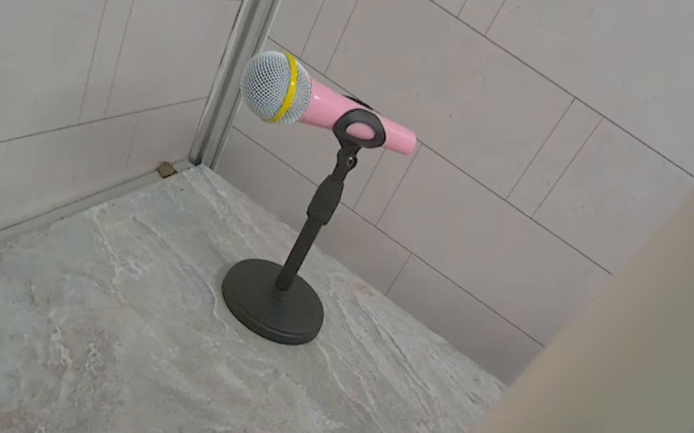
Are the camera and pixel (474, 352) separated by more than 60 inches? No.
Would you say pixel (105, 131) is behind pixel (501, 229), depth-wise, from the camera's view? No.
How far is it from pixel (501, 229) over to pixel (113, 75)? (in inches) Leave out the unit. 18.4
